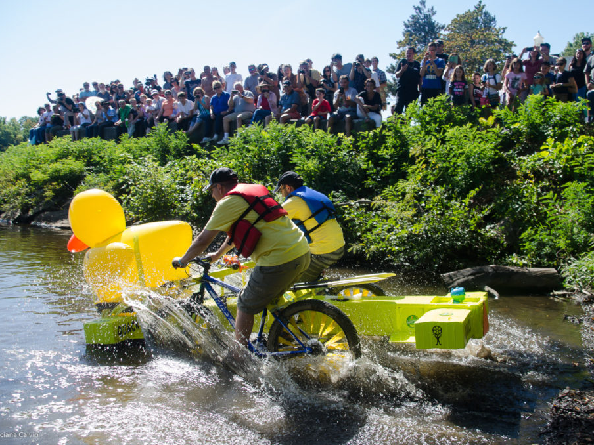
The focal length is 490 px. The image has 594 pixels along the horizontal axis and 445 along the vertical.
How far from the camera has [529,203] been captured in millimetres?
8243

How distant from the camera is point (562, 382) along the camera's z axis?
4329 millimetres

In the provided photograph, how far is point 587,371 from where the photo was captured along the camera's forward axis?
4499 millimetres

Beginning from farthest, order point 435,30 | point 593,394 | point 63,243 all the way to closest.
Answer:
1. point 435,30
2. point 63,243
3. point 593,394

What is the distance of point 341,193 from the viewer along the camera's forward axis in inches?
411

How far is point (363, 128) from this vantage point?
12.0 meters

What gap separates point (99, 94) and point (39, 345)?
61.1 ft

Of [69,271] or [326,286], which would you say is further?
[69,271]

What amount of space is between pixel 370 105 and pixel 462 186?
3.90 metres

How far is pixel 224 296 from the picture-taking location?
533cm

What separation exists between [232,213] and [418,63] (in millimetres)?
9559

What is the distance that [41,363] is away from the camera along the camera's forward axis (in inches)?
212

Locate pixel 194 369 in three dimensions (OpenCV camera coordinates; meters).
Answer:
(-1.06, 1.52, 5.13)

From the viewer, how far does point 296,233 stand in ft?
15.2

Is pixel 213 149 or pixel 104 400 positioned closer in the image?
pixel 104 400

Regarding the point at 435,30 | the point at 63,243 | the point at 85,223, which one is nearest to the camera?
the point at 85,223

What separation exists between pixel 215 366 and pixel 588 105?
32.6 ft

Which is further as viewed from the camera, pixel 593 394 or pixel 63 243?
pixel 63 243

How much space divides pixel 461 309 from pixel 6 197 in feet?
67.6

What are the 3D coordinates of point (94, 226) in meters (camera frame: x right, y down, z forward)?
(-2.40, 0.05, 5.90)

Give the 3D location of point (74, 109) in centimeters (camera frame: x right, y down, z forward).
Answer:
(-1055, -535, 2362)

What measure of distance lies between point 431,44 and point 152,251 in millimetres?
9264

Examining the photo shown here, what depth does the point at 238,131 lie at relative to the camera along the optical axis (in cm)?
1297
